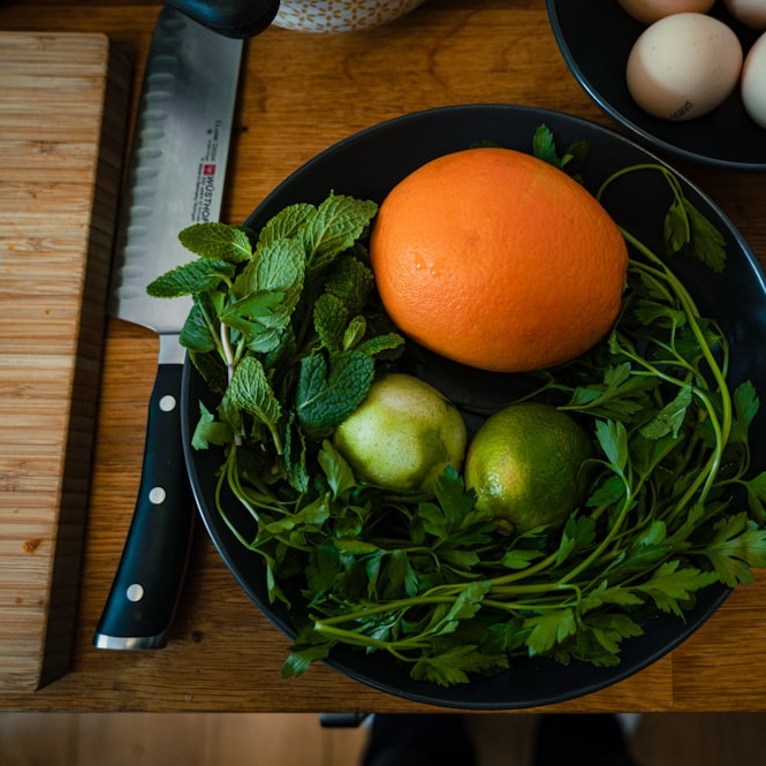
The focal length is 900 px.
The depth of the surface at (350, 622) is 36 centimetres.
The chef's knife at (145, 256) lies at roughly 42 centimetres from the camera.
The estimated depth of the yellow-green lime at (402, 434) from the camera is 36 centimetres.
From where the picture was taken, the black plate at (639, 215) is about 42 centimetres away.
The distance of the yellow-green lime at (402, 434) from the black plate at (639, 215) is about 16 centimetres.
